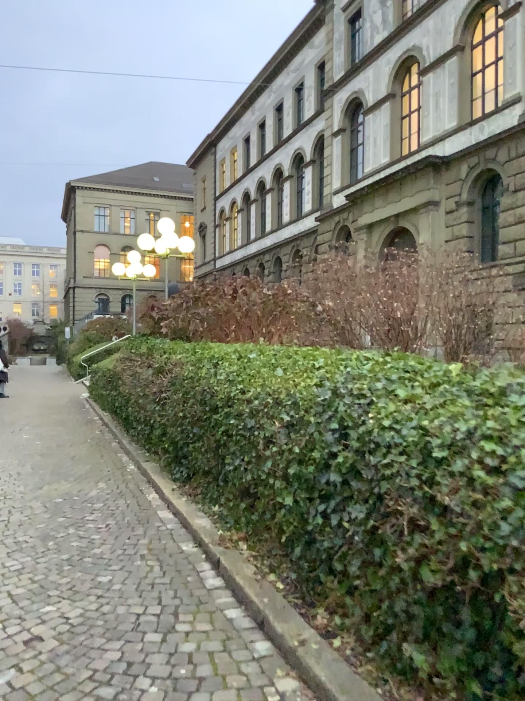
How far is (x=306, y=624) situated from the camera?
2.83 metres

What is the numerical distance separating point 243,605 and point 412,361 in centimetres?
167

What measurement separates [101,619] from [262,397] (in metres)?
1.73

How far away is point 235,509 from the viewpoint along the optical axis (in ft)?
13.8

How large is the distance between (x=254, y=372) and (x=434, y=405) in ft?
7.06

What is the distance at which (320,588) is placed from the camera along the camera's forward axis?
3.05 metres

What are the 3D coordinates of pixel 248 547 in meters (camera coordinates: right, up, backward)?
(-0.08, -1.34, -3.78)

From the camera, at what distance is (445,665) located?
208 cm

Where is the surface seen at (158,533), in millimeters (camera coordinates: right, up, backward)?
(-774, -1437, -4359)

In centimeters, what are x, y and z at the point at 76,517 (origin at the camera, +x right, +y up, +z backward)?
(-151, -143, -474)

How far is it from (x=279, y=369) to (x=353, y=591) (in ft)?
6.35

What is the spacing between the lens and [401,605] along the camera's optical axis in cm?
238

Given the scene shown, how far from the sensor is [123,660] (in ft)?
8.72

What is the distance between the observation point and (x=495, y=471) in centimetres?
214

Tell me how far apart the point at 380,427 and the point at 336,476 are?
0.40m

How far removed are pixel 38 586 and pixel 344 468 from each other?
2.00 metres

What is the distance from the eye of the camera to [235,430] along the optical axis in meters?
4.41

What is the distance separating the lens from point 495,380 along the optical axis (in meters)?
2.68
